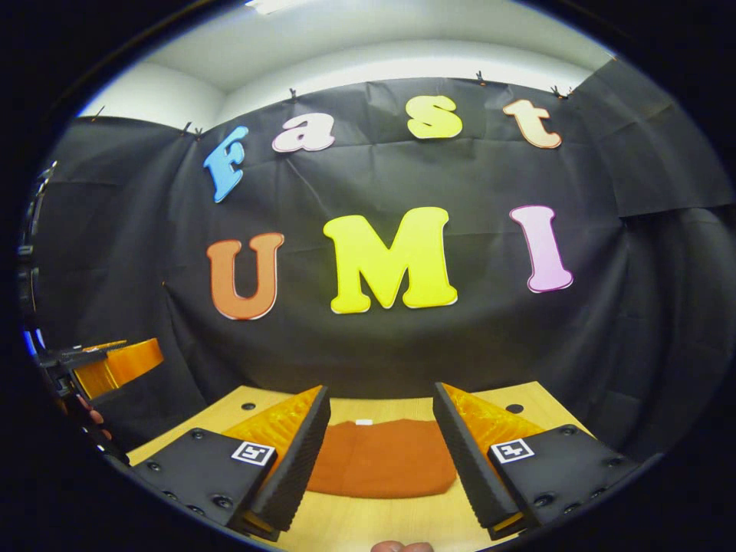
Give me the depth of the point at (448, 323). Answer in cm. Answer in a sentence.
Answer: In this image, the depth of the point at (448, 323) is roughly 54.4 centimeters.
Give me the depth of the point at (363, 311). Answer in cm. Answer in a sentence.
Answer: In this image, the depth of the point at (363, 311) is roughly 56.8 centimeters.
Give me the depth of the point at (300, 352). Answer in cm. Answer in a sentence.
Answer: In this image, the depth of the point at (300, 352) is roughly 59.4 centimeters.
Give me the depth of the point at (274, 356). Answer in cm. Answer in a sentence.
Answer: In this image, the depth of the point at (274, 356) is roughly 60.2 centimeters.
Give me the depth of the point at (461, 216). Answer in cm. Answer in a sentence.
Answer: In this image, the depth of the point at (461, 216) is roughly 55.4 centimeters.
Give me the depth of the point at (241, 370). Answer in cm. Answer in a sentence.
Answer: In this image, the depth of the point at (241, 370) is roughly 64.7 centimeters.
